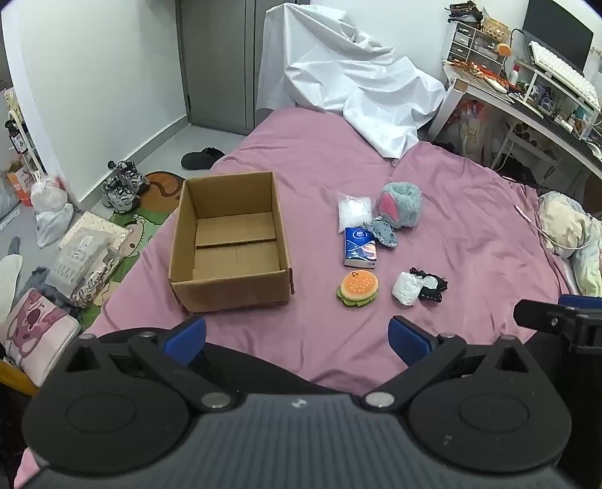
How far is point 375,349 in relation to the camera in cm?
36.5

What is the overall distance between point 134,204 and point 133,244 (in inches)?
8.63

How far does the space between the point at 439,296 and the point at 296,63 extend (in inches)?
30.51

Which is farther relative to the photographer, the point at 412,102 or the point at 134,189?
the point at 134,189

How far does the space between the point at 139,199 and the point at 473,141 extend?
1458 millimetres

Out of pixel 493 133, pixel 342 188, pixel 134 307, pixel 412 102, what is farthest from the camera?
pixel 493 133

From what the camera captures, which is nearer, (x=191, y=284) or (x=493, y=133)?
(x=191, y=284)

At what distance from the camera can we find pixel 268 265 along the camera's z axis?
445mm

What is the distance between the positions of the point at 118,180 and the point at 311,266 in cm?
110.6

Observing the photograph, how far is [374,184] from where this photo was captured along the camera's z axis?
582mm

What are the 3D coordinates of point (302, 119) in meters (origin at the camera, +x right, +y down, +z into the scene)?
(0.013, -0.380, 0.744)

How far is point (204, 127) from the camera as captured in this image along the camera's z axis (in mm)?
1608

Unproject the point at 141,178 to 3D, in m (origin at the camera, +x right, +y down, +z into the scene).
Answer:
(-0.744, -0.347, 1.157)

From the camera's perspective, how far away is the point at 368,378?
13.43 inches

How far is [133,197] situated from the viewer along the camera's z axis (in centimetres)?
107.7

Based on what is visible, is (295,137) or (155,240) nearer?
(155,240)

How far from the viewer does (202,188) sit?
17.55 inches

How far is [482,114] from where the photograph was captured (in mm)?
824

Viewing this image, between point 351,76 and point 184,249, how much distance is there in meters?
0.814

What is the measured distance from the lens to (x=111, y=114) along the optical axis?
103.3 cm

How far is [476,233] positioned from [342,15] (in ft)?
3.164

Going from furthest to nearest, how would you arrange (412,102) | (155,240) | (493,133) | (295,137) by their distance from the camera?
(493,133)
(412,102)
(295,137)
(155,240)

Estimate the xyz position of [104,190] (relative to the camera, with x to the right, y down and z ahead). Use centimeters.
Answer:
(-89.6, -28.3, 105.6)
